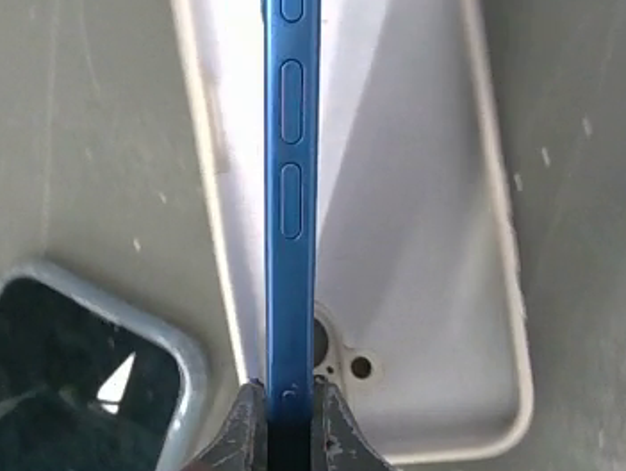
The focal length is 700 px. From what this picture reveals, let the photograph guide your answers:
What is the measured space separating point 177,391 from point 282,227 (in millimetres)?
106

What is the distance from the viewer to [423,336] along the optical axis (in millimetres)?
185

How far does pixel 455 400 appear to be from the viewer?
18.2 cm

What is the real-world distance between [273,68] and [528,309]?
0.107 meters

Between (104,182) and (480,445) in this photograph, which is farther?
(104,182)

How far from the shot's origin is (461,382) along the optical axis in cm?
18.2

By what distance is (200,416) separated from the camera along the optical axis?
20.4cm

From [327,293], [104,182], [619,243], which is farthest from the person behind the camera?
[104,182]

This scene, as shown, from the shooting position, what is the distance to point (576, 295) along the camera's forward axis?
174mm

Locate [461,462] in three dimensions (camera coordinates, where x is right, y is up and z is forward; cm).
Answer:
(4.0, -6.1, 18.2)

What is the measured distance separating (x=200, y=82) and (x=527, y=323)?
0.113 m

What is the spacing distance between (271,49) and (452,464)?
12.8 cm

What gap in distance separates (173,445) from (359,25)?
12.7cm

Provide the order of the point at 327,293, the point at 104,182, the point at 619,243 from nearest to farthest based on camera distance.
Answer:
the point at 619,243, the point at 327,293, the point at 104,182

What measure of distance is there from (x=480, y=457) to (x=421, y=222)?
64 mm

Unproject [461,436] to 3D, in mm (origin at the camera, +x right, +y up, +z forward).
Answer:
(39, -53, 182)

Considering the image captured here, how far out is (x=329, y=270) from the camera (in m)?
0.193

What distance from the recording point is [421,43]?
18.6 cm

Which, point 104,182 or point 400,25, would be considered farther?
point 104,182

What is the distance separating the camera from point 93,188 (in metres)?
0.216

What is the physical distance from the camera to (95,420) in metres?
0.203

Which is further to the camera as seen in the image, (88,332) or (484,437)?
(88,332)

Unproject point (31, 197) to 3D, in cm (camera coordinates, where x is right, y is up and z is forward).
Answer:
(-8.9, 1.2, 22.3)
